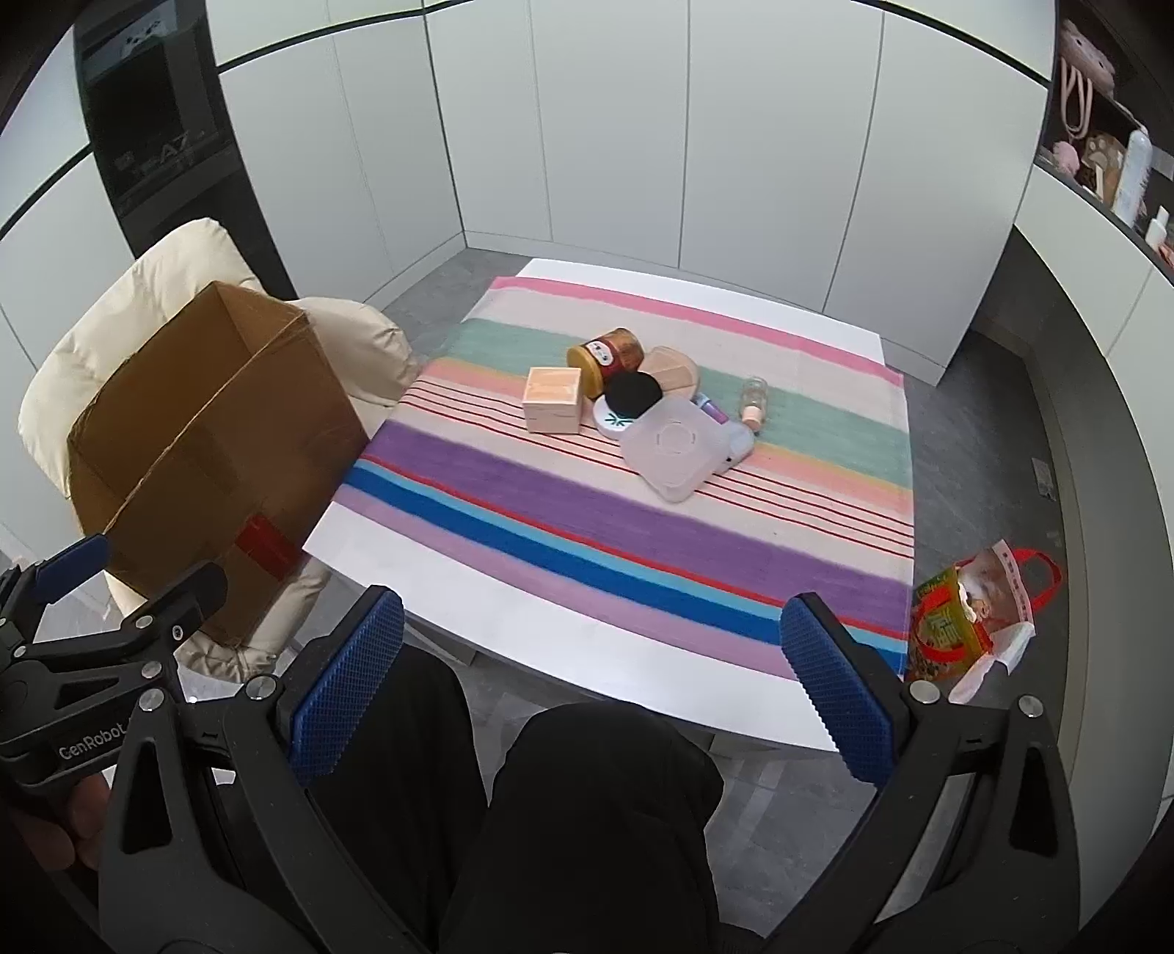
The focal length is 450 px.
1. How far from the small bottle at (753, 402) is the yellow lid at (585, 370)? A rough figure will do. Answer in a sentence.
I'd say 17 centimetres.
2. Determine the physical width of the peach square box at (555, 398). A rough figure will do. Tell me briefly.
6 centimetres
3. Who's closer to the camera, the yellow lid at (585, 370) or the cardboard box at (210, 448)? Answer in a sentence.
The nearer one is the cardboard box.
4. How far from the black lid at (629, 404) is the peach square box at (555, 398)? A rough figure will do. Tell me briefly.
Estimated: 7 centimetres.
